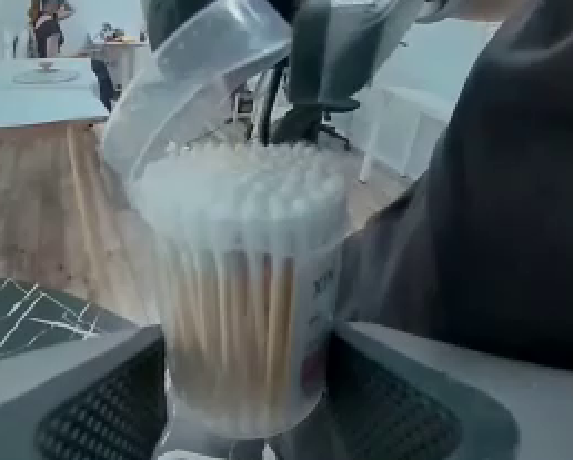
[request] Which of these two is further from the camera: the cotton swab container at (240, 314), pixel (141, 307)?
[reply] pixel (141, 307)
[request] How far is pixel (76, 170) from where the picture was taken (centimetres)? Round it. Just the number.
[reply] 100
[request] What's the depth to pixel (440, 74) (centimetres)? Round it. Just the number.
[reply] 246
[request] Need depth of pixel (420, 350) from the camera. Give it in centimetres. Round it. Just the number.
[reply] 8
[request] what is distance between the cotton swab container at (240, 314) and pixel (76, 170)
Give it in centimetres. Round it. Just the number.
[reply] 118
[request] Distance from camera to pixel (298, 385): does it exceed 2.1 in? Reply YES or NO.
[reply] YES.
